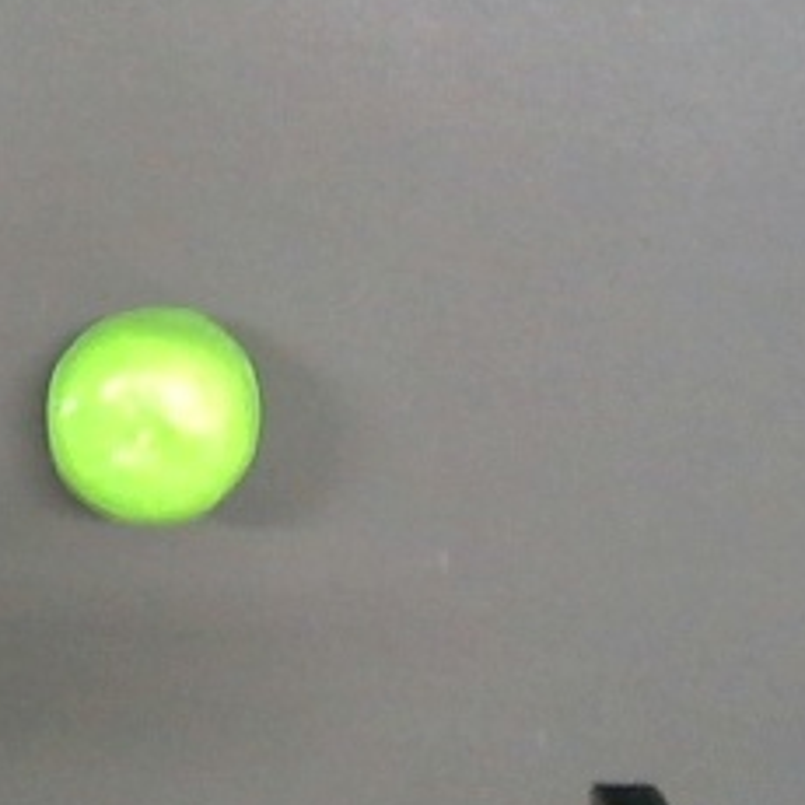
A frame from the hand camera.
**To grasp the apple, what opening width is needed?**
approximately 7.6 cm

